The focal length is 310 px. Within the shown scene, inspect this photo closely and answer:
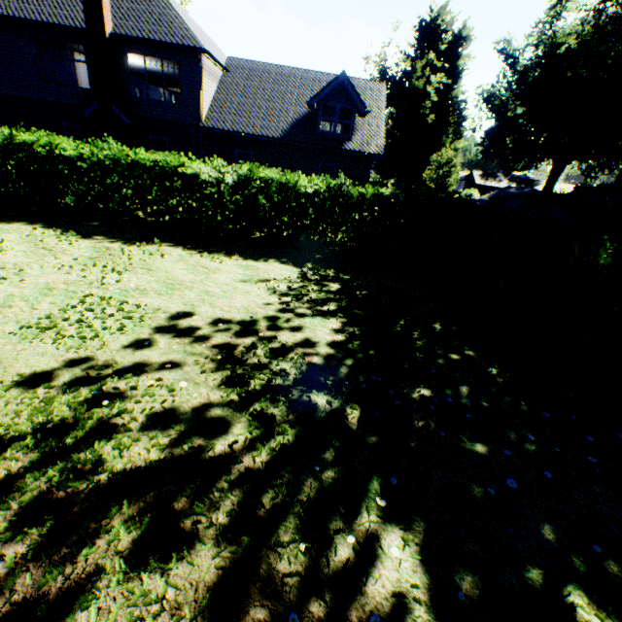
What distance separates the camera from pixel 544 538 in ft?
9.82

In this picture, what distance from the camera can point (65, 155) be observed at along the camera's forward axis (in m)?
9.36

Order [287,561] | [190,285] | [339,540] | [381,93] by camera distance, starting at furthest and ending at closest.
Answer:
[381,93]
[190,285]
[339,540]
[287,561]

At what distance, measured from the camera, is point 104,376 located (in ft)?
13.9

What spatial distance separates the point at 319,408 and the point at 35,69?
24478 millimetres

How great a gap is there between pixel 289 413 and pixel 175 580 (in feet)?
6.18

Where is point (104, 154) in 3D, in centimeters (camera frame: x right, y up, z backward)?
(-648, 493, -977)

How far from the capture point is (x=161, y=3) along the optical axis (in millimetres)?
17422

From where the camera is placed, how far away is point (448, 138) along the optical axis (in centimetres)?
4850

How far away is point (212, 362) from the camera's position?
184 inches

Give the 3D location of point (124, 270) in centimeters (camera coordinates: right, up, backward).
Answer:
(-435, 94, -727)

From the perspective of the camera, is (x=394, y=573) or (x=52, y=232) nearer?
(x=394, y=573)

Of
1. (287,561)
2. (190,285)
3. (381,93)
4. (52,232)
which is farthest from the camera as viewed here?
(381,93)

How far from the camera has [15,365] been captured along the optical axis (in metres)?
4.26

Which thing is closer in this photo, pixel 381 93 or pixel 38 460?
pixel 38 460

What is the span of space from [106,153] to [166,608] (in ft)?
37.9

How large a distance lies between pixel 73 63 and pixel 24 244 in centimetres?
2134

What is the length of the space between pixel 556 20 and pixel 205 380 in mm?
65278

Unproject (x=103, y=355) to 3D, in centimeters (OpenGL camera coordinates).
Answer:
(-310, -66, -464)

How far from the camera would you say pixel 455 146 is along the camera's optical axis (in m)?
56.6

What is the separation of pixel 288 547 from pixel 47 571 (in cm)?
179

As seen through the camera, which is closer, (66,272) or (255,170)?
(66,272)

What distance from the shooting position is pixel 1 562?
2.35 m
